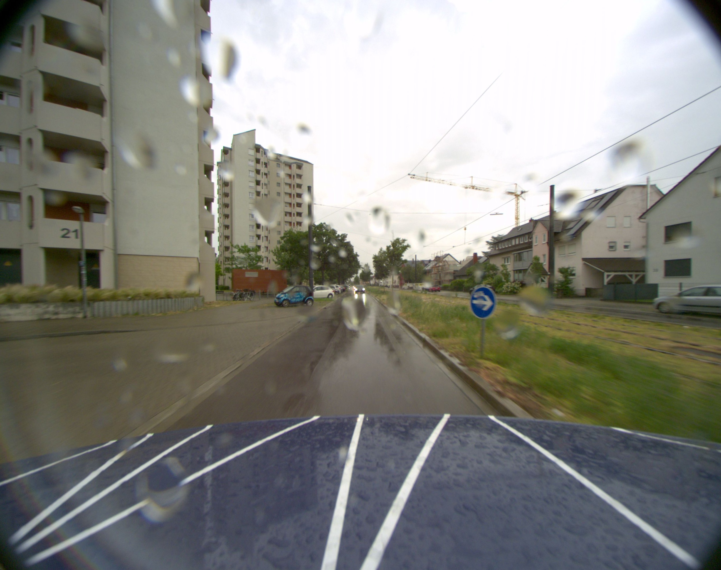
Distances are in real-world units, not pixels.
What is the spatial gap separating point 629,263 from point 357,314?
31.8m

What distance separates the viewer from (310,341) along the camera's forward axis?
7.64 meters

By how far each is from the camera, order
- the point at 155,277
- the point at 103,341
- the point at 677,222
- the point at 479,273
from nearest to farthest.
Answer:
the point at 103,341 < the point at 155,277 < the point at 677,222 < the point at 479,273

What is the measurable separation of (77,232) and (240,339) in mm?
11288

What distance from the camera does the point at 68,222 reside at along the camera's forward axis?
13.1 meters

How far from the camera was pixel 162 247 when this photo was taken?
15.2 metres

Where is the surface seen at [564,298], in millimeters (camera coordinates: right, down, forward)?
(19842, 1045, 24844)

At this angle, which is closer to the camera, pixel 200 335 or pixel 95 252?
pixel 200 335

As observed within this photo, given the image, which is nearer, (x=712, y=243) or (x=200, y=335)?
(x=200, y=335)

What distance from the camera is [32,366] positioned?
5125 mm

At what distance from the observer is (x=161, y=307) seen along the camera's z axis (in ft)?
41.9

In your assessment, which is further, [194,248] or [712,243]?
[712,243]

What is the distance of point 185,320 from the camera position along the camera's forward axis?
11458mm

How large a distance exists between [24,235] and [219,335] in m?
12.1

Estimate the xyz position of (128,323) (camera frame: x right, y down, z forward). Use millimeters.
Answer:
(-9874, 1493, 10730)

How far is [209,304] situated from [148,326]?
9.88m

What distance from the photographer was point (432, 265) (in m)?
78.0

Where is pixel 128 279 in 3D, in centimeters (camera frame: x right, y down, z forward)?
(-1326, -50, 1441)

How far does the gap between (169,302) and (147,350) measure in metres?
8.20

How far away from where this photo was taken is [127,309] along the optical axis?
38.1 ft

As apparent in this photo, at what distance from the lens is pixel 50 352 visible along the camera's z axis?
6218mm

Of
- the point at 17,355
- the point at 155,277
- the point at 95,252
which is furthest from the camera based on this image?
the point at 155,277

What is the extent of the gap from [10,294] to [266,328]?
10.5 meters
